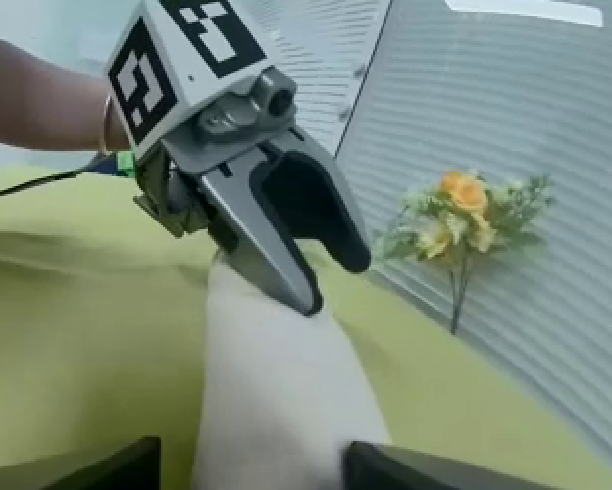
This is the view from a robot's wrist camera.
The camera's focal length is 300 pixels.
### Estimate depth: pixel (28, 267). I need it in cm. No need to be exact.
Approximately 17 cm.

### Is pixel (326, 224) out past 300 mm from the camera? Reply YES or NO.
NO

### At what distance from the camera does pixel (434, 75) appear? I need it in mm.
About 505 mm from the camera.

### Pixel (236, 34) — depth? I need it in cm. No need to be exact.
15 cm or so.

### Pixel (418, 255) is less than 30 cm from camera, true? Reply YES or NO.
NO

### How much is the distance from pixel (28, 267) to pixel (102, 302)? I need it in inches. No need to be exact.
The distance is about 3 in.

